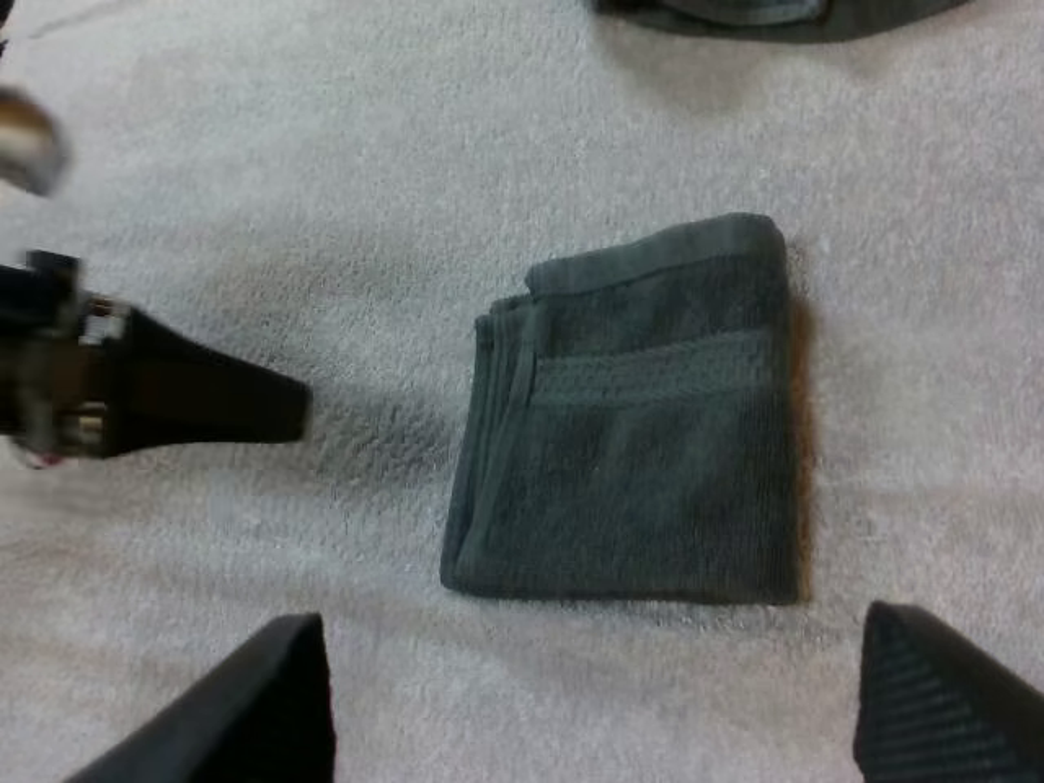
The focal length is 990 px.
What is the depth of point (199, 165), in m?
0.534
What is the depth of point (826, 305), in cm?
36.5
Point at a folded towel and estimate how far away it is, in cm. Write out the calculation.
Position in the image: (637, 442)
Edges: (619, 245), (619, 599)
Apparent size = 599 - 245 = 354 px
Physical size ~ 13.5 cm
Distance = focal length * physical size / apparent size = 990 * 13.5 / 354 = 37.8 cm
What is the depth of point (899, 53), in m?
0.386
